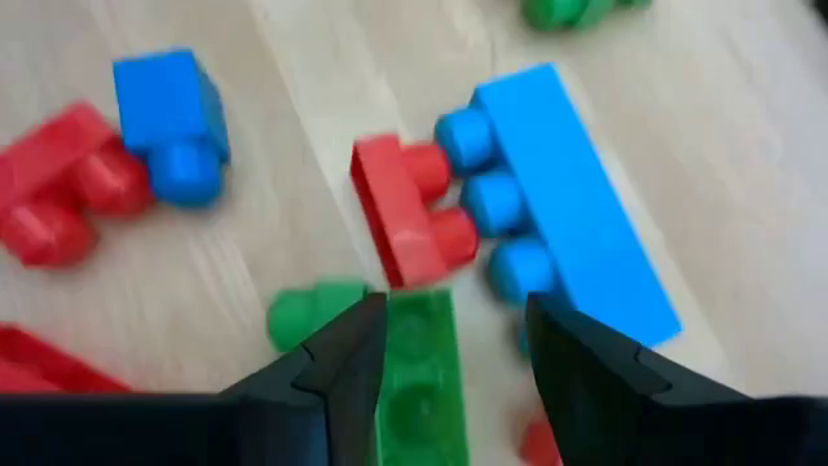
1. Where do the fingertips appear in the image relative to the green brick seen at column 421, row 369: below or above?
The fingertips appear above the green brick seen at column 421, row 369 in the image.
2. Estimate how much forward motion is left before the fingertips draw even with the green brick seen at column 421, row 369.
The green brick seen at column 421, row 369 is 3 cm ahead.
